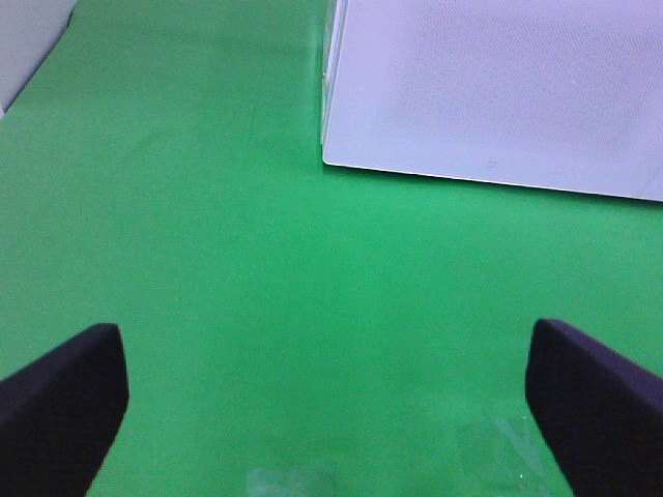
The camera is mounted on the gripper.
The distance separating the microwave at pixel (497, 93) and pixel (542, 229) is roughly 10 cm.
Along the camera's viewing axis, the microwave at pixel (497, 93) is 32 cm out.
Comparing pixel (107, 157) with pixel (357, 375), the nearer to the camera is pixel (357, 375).
The camera depth at pixel (513, 271) is 33 cm.
A string stretched from pixel (604, 128) to pixel (194, 221) would measure 27 cm.
Pixel (194, 221) lies at roughly 33 cm from the camera.
Measured from the camera, pixel (132, 262) is 31 cm away.
Measured in 3D, the distance from pixel (513, 271) to pixel (107, 157) is 29 cm.
